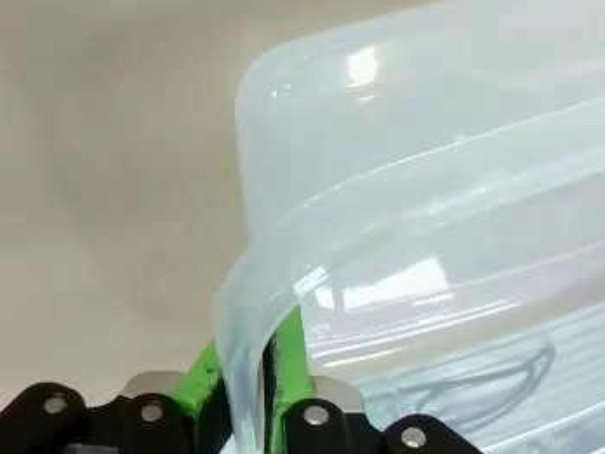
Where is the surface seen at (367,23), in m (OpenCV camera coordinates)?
(0.022, -0.064, 0.192)

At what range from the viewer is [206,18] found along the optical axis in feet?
0.586

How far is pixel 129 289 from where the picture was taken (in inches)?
9.49

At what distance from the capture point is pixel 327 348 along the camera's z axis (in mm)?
285

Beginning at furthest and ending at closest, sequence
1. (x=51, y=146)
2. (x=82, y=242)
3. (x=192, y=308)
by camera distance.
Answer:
(x=192, y=308) > (x=82, y=242) > (x=51, y=146)

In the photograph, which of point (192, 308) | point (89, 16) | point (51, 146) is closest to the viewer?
point (89, 16)

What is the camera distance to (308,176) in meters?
0.217

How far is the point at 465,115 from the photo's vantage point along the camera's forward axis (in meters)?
0.216

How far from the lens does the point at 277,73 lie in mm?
195

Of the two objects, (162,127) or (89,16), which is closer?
(89,16)

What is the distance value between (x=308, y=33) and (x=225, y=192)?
0.064m

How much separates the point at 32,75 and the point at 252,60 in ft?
0.226

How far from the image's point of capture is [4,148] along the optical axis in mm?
189

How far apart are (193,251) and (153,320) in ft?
0.136

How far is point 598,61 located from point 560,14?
26 mm

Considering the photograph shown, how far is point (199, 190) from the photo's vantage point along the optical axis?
218mm

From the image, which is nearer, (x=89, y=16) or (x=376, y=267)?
(x=89, y=16)

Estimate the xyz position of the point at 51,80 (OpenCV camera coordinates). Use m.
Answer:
(-0.076, -0.044, 0.178)

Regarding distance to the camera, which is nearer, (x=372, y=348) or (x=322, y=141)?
(x=322, y=141)

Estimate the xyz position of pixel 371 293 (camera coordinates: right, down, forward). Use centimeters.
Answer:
(3.0, 2.9, 27.2)

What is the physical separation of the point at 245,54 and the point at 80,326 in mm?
135

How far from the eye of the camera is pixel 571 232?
0.279 metres

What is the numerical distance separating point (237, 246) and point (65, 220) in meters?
0.065
